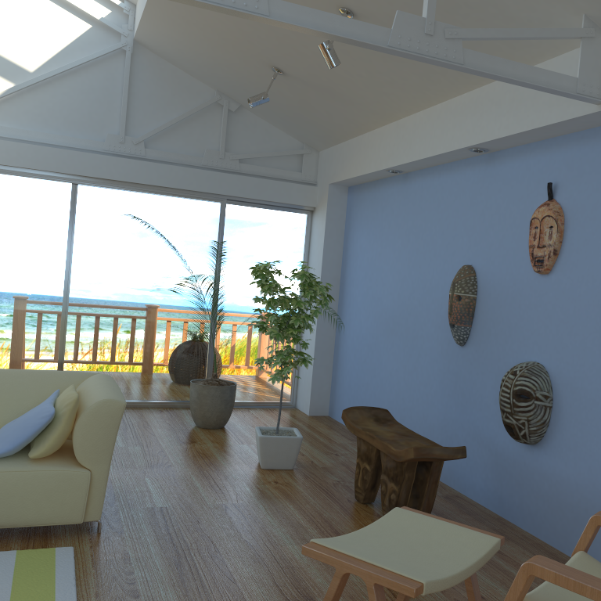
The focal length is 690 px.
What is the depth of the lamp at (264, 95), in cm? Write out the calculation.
Edges: (281, 70), (251, 108)
Physical size ≈ 37.3 cm
Size in pixels = √((281 - 251)² + (108 - 70)²) = 48 px
Distance from the camera = focal length · physical size / size in pixels = 690 · 37.3 / 48 = 536.2 cm
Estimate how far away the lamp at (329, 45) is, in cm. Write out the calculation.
Edges: (345, 7), (329, 68)
Physical size ≈ 37.5 cm
Size in pixels = √((345 - 329)² + (68 - 7)²) = 63 px
Distance from the camera = focal length · physical size / size in pixels = 690 · 37.5 / 63 = 410.7 cm
